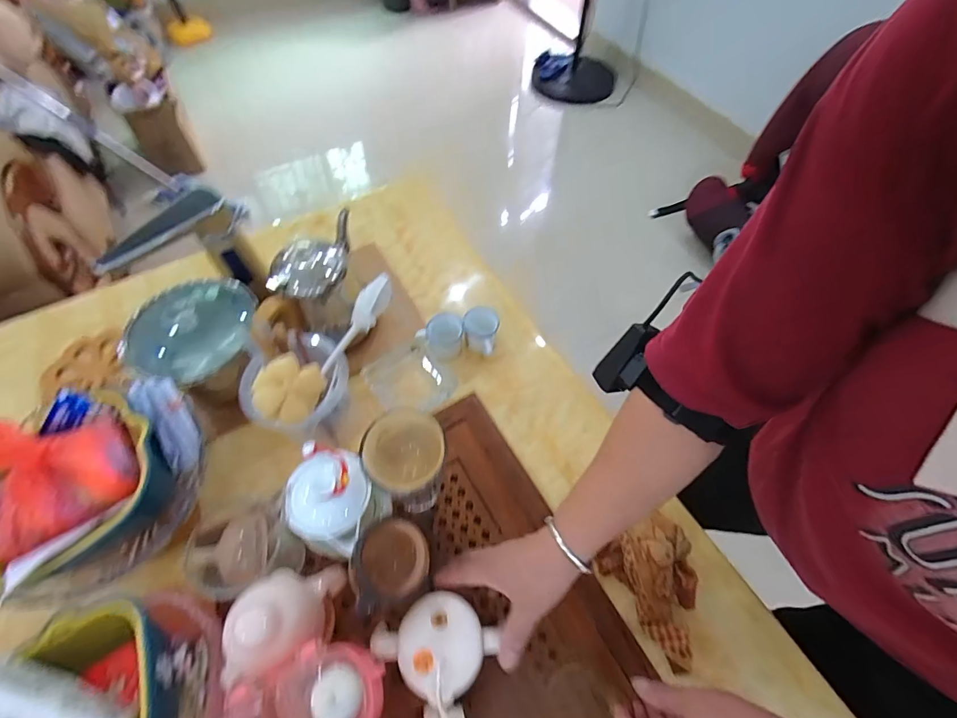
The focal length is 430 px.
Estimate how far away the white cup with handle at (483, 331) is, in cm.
64.4
